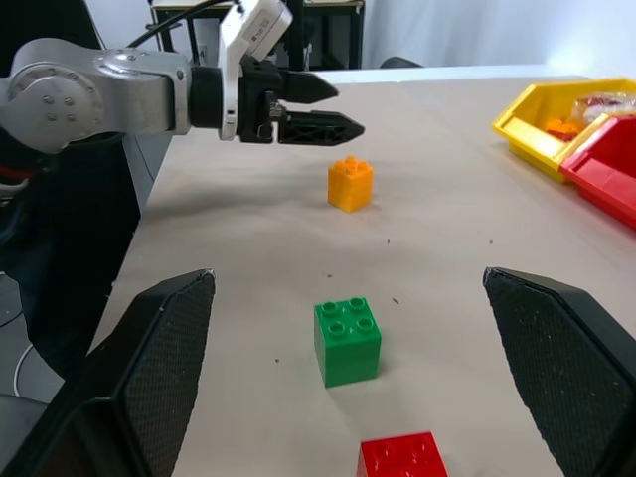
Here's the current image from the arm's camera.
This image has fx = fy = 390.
Input: How far away does the orange-yellow cube at x=349, y=184 sit from the point where this was shot, in millimetres? Leave out the unit.
Output: 349
Input: Tell me the distance between the green cube at x=346, y=340 and the spot at x=369, y=433. Use millimetres. Leave out the unit.
Output: 48
Input: The red cube at x=402, y=458: more than 360 mm from the lens or not?
Output: Nope
Input: Say whether the spot at x=131, y=353 sits closer to the lens than the green cube at x=346, y=340 does.
Output: Yep
Input: Distance of the spot at x=271, y=419 from camera < 460 mm?
Output: Yep
Input: Is it the case that the spot at x=369, y=433 lies farther from the camera than the spot at x=130, y=106?
Output: Nope
